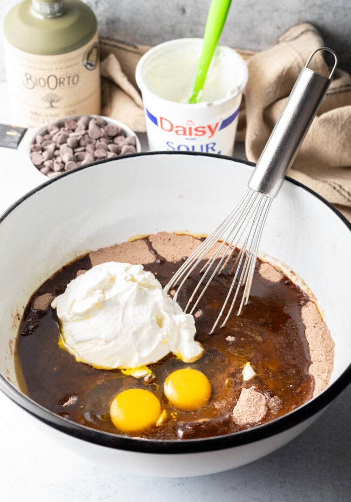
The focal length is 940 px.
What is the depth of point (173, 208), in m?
0.84
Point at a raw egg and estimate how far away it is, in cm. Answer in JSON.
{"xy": [134, 410], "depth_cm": 70.3}
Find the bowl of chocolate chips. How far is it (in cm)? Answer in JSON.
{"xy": [80, 143], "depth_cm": 88.0}
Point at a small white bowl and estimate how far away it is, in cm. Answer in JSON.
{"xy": [59, 123], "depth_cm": 89.8}
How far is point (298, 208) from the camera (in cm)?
78.7
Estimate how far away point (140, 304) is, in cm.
74.4
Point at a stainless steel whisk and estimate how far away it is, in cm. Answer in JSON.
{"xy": [255, 200], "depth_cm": 78.6}
